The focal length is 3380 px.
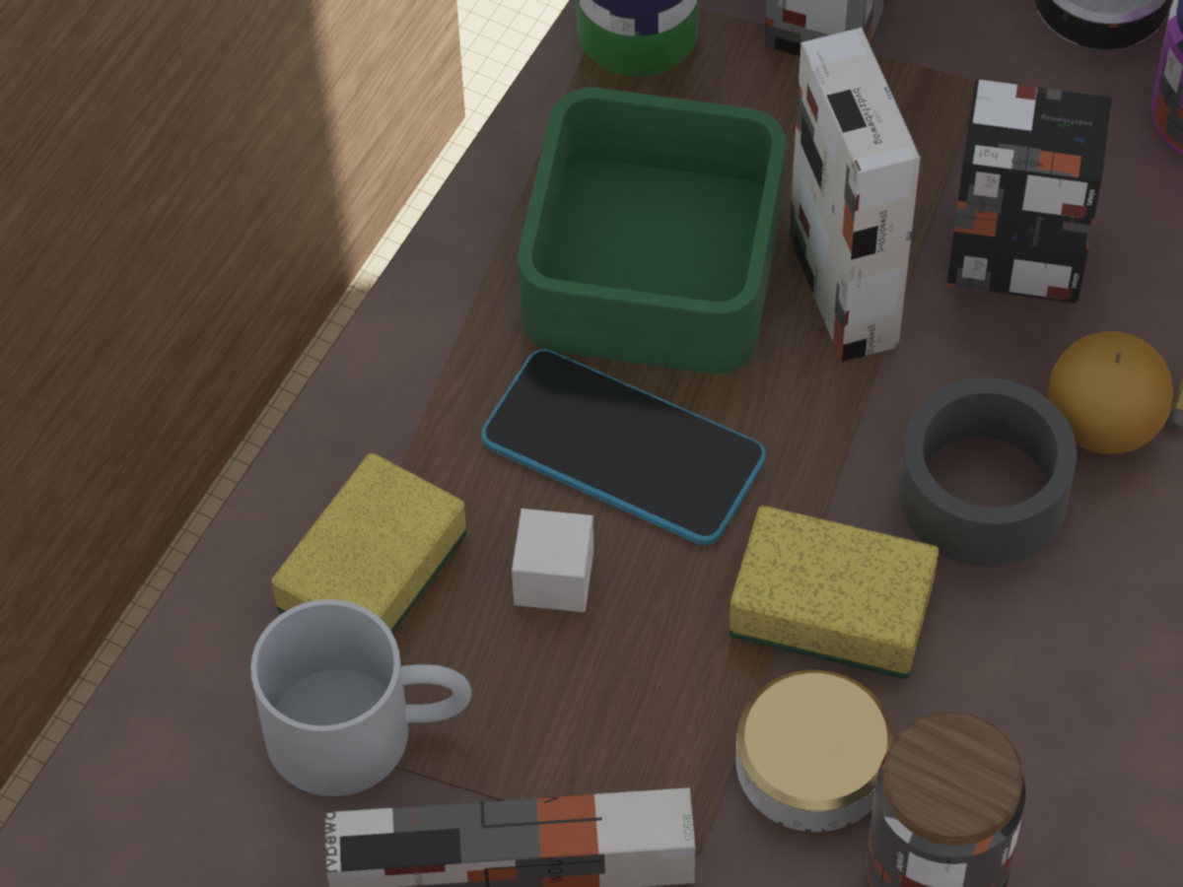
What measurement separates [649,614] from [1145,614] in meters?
0.28

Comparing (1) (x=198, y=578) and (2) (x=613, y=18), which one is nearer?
(1) (x=198, y=578)

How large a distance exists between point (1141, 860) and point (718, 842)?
228 millimetres

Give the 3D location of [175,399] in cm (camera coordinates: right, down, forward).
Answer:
(-32.7, -3.5, 266.7)

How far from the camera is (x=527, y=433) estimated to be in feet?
6.44

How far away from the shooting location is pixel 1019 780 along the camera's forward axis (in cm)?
169.9

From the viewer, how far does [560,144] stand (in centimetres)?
201.9

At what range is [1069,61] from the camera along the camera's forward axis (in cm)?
211.3

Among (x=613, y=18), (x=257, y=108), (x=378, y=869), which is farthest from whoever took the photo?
(x=257, y=108)

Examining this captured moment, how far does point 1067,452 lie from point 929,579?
0.368 ft

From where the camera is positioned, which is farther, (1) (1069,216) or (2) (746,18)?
(2) (746,18)

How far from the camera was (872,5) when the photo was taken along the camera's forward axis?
2.09 metres

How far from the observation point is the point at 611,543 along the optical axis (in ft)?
6.34

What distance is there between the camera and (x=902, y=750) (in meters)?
1.71

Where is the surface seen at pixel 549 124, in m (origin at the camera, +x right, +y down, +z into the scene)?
(-0.025, -0.189, 2.011)

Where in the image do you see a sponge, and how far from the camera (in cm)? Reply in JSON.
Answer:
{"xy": [375, 544], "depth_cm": 189.2}

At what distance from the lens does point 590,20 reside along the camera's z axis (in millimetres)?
2085

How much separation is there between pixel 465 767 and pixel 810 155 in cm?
40.1
